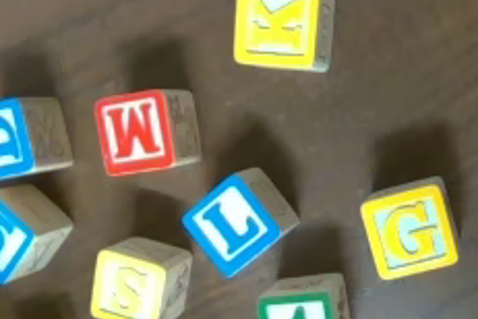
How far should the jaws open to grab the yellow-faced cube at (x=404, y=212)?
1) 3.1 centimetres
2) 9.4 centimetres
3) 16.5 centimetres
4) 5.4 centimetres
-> 1
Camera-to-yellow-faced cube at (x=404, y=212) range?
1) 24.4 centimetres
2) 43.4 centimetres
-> 1
